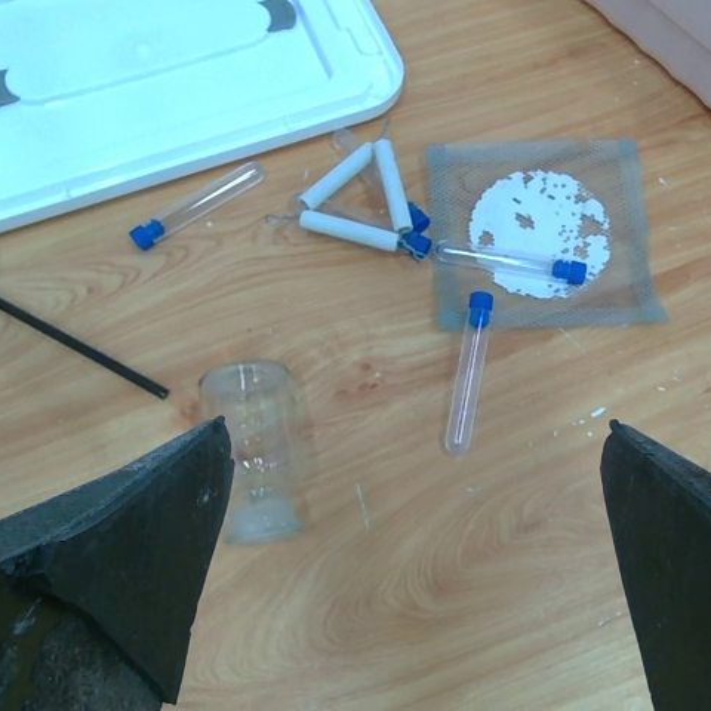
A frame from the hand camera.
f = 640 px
The way the tiny blue-capped tube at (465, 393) must go, vertically in the frame, to land at the blue cap at (566, 270) is up.
The gripper lines up with the blue cap at (566, 270) by moving to the right.
The sideways direction that takes the gripper toward the tiny blue-capped tube is right.
